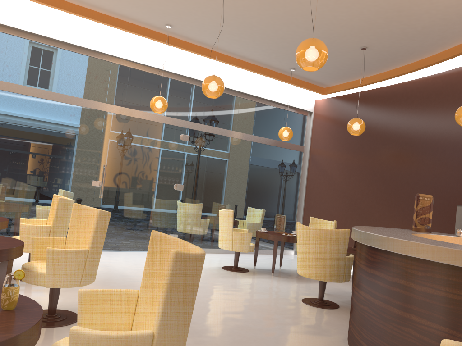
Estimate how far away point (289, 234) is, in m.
6.89
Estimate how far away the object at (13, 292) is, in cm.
171.9
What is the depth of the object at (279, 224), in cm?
716.6
